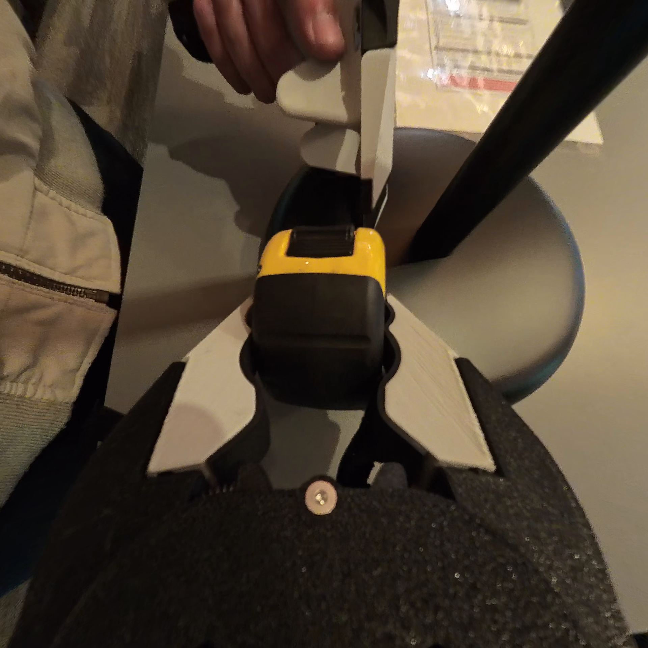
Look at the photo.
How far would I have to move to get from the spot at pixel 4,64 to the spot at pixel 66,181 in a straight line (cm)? 6
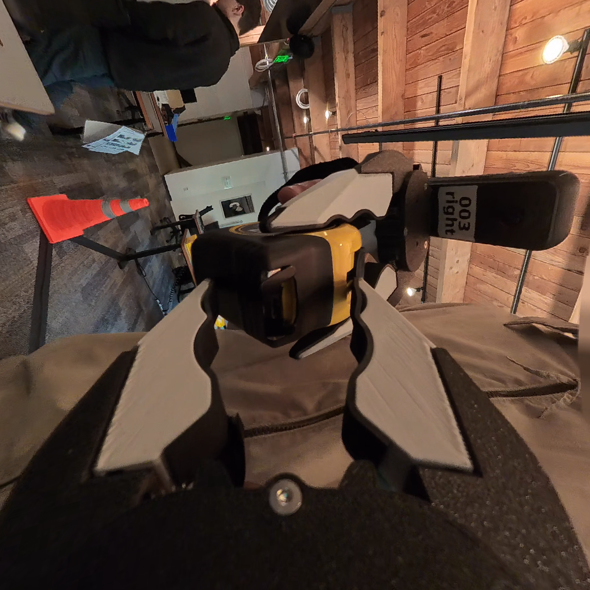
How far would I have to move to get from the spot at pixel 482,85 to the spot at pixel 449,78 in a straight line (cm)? 58
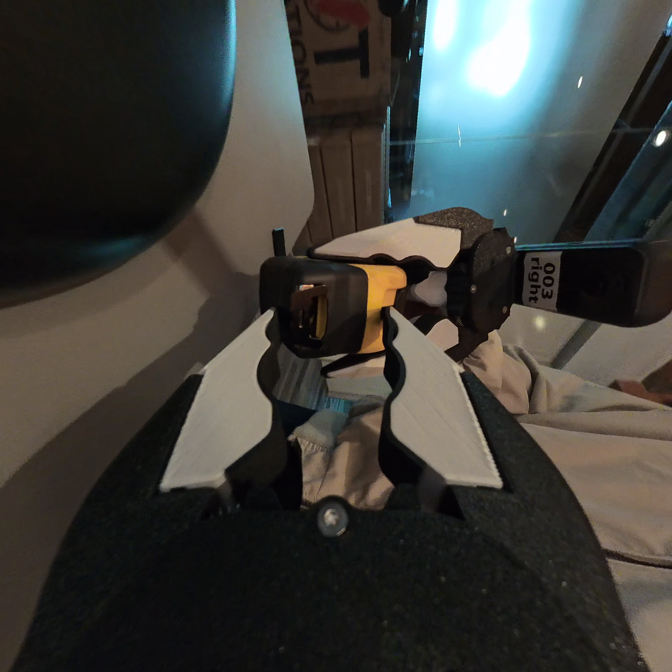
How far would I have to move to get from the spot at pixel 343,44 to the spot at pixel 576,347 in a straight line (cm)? 272
